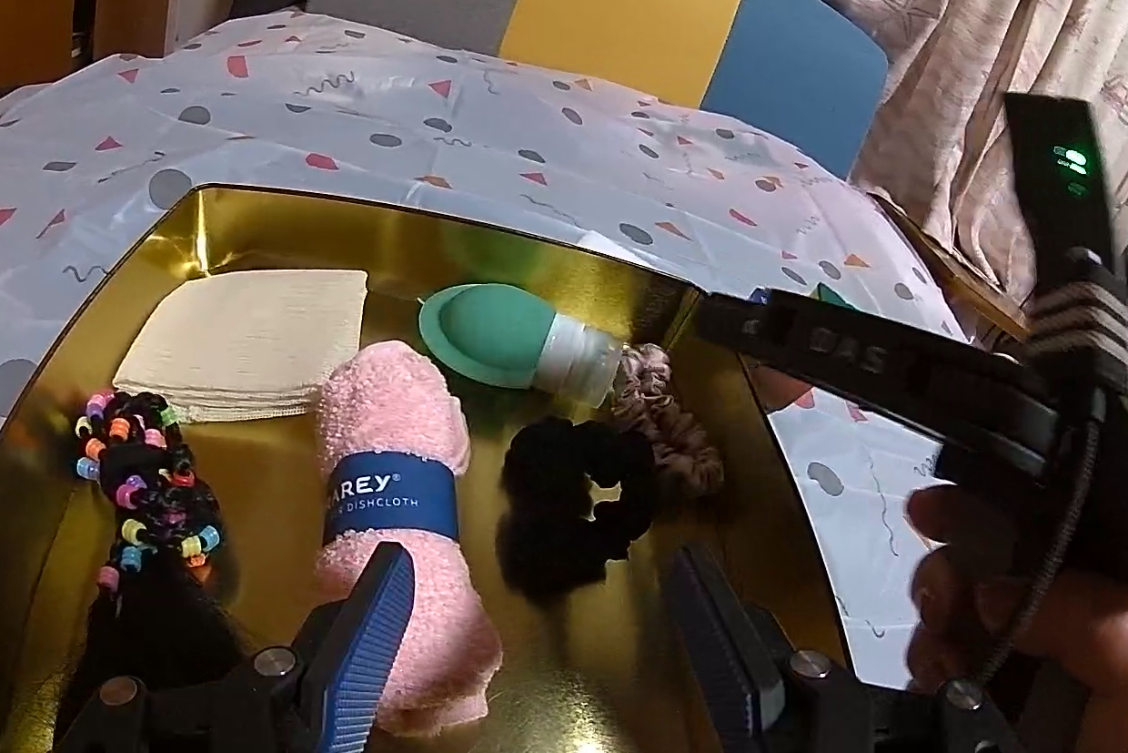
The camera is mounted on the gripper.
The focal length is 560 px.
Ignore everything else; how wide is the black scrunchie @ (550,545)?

It measures about 55 millimetres.

